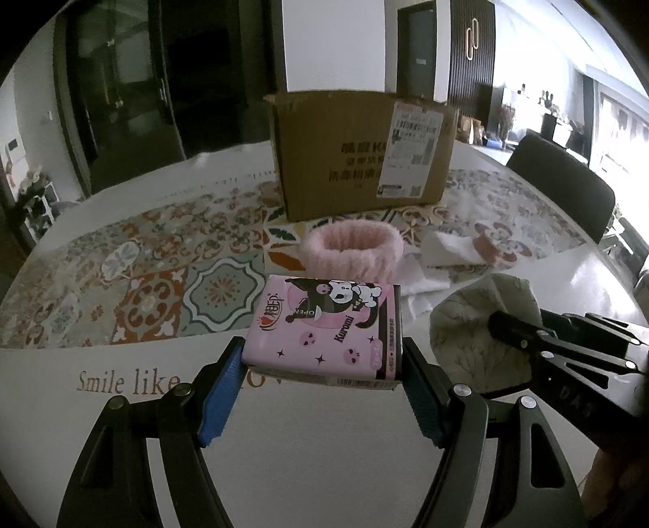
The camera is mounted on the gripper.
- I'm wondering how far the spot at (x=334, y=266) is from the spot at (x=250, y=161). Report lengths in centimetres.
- approx. 42.2 centimetres
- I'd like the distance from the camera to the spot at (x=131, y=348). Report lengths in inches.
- approx. 7.3 inches
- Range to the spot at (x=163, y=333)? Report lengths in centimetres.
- approx. 20.0 centimetres
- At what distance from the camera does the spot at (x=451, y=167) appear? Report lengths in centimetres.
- approx. 46.1 centimetres
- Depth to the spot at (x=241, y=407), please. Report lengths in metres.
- approx. 0.157 metres
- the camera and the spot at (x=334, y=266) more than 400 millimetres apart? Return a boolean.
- false
